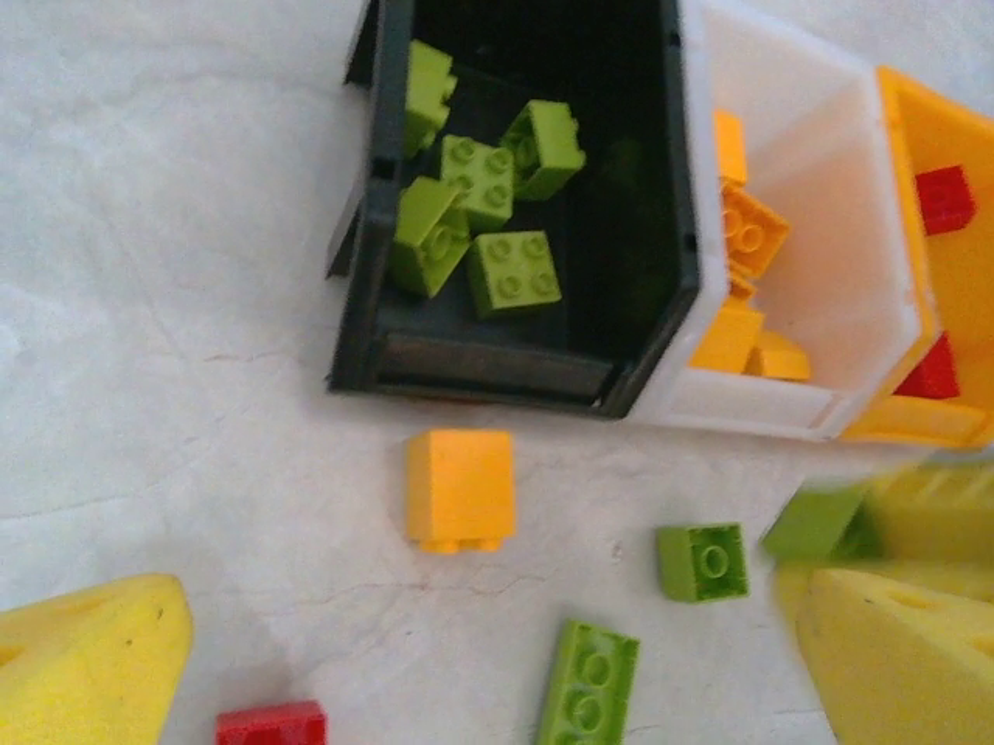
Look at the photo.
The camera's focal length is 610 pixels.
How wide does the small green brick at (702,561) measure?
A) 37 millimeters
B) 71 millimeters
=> A
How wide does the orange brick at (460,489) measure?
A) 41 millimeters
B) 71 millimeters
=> A
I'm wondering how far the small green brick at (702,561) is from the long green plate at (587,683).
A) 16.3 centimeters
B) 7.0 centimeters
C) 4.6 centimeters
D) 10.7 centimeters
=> B
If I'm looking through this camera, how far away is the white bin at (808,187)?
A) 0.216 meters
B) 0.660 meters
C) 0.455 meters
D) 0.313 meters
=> D
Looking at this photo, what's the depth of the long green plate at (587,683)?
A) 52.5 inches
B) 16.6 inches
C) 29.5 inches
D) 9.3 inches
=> D
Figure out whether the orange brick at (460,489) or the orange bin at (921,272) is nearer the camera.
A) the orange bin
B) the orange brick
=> B
